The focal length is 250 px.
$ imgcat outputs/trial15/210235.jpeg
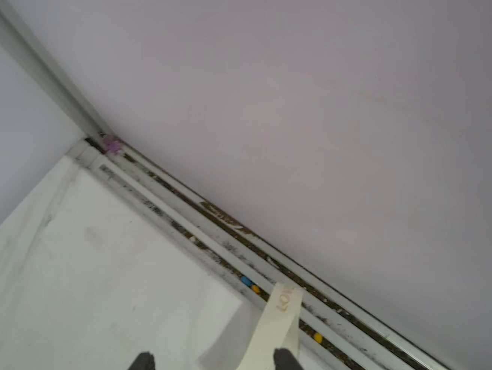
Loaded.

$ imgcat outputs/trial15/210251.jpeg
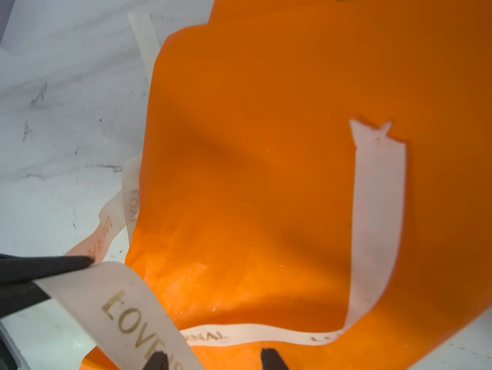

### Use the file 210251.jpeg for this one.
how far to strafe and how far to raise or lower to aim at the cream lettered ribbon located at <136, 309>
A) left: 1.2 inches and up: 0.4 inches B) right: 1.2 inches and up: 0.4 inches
A)

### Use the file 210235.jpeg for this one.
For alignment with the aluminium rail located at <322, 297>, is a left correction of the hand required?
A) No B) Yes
A)

